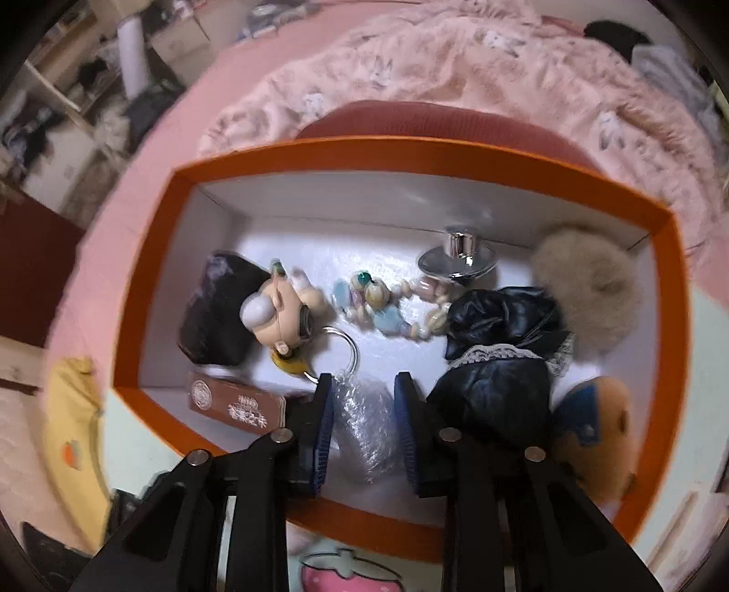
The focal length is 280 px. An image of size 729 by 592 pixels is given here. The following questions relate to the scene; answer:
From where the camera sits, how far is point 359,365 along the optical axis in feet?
0.44

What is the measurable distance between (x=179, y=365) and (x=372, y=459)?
0.14 m

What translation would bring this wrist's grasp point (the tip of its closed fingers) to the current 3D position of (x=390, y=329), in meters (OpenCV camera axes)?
(0.011, -0.027, 0.001)

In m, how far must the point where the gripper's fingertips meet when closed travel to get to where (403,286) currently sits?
0.05

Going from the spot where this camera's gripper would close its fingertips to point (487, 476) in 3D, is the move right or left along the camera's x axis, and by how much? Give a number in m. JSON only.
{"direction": "right", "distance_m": 0.029}

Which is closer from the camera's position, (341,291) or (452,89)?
(341,291)

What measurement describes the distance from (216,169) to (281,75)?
46.3 cm

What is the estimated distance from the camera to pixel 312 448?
0.07m

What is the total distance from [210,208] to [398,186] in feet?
0.42

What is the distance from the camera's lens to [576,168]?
0.06 meters

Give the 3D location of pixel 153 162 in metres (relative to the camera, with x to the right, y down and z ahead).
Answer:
(-0.591, -0.411, 0.536)

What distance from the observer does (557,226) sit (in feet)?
0.31

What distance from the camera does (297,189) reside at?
0.13 metres

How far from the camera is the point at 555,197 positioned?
8.1cm

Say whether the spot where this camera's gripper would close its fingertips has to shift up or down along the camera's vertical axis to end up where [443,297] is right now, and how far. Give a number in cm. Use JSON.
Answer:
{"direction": "up", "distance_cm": 4.2}

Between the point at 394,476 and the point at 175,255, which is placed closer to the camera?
the point at 394,476

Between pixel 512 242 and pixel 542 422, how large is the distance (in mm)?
86

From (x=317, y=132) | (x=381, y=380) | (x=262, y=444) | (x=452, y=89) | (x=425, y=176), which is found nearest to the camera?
(x=262, y=444)

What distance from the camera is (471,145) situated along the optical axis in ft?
0.25

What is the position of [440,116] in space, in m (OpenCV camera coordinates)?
(0.056, -0.142, 0.165)

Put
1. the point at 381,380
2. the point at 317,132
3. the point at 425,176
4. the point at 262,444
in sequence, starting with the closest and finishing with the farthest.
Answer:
the point at 262,444
the point at 425,176
the point at 381,380
the point at 317,132

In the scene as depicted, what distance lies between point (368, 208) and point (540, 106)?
0.35 meters

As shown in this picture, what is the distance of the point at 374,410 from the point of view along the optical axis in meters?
0.11

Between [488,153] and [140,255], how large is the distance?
7.03 inches

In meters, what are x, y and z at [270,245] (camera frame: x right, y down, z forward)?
(-0.058, -0.039, 0.163)

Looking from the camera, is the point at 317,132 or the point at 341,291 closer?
the point at 341,291

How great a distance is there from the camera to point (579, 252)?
8.4cm
